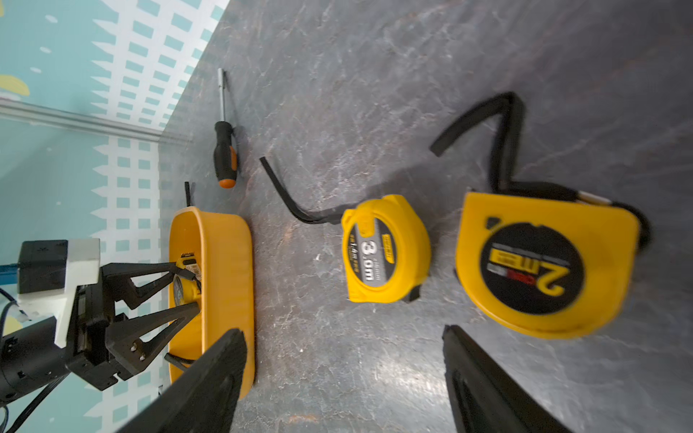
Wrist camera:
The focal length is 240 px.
<question>is the camera less than 0.2 m away from the screwdriver located at 224,157</question>
<answer>no</answer>
<question>Looking at this photo, what's the depth of the spot at pixel 604,318?</question>
<answer>0.087 m</answer>
<question>Is the camera more than 1 m away from the spot at pixel 105,114?</question>
<answer>no</answer>
<question>How far away does the spot at pixel 418,397 sit from the point where this was shot?</question>
<answer>0.161 m</answer>
<question>Does the spot at pixel 610,122 sit beyond the 0.05 m mark from the camera?</question>
<answer>yes</answer>
<question>distance from camera to the spot at pixel 154,52?</question>
<answer>0.517 m</answer>
